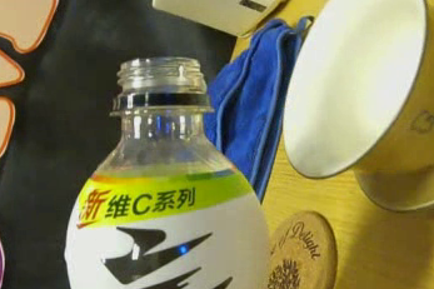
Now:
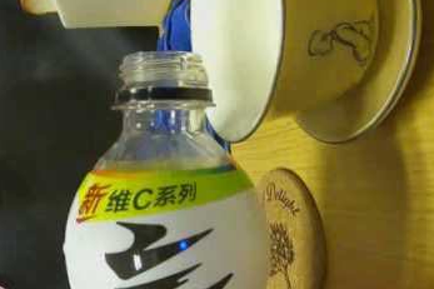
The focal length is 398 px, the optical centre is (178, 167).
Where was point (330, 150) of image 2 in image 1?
[373, 213]
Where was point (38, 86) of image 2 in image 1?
[103, 50]
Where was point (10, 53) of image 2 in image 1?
[89, 11]
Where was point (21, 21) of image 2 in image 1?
out of view
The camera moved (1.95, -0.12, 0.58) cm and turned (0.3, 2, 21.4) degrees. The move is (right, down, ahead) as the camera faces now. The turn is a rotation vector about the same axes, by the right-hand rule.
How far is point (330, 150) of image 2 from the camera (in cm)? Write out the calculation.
Match in image 1: (373, 213)
Lens distortion: too large to triangulate
Depth by eye ≈ 16.2 cm
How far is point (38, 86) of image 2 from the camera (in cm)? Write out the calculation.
Match in image 1: (103, 50)
Lens distortion: too large to triangulate
Depth by eye ≈ 65.1 cm
